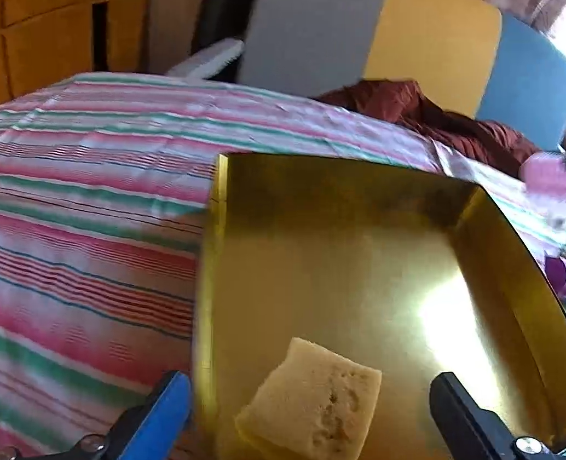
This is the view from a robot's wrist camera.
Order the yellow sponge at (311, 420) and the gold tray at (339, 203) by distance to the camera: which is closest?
yellow sponge
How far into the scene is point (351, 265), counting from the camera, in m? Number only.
0.28
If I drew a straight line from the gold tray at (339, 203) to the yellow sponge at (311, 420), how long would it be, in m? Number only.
0.23
